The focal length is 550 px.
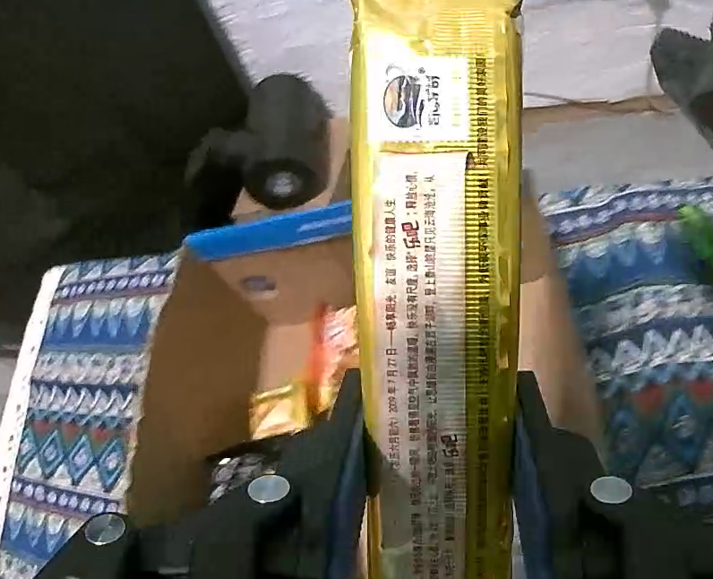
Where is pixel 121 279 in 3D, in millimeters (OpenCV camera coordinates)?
(-223, -6, 488)

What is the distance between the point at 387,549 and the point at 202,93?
0.825 meters

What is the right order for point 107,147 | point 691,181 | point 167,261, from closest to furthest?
1. point 691,181
2. point 167,261
3. point 107,147

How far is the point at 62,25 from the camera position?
0.519 metres

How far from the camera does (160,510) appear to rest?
27.1 centimetres

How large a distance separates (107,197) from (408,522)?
63.2 cm

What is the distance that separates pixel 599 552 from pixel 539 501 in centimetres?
1.3

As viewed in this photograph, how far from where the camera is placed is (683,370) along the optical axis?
285mm

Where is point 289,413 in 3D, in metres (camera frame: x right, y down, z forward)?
(-0.044, 0.079, 0.346)

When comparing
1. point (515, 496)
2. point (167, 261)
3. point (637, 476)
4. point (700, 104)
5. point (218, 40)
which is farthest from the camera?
point (218, 40)

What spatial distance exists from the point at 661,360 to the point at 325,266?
0.731 ft

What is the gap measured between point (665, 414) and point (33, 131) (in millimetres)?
622

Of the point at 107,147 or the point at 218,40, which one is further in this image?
the point at 218,40

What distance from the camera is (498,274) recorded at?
9.6cm

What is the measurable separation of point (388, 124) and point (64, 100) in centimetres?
59.1

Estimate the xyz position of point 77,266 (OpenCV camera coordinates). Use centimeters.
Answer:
(-29.7, -1.8, 53.0)

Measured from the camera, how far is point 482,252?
9.6cm

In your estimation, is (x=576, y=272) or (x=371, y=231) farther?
(x=576, y=272)

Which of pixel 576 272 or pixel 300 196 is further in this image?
pixel 300 196

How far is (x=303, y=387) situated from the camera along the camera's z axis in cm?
35.7

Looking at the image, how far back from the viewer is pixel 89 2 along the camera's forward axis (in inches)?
21.84

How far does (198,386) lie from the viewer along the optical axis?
0.336 metres

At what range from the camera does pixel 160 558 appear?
7.3 centimetres
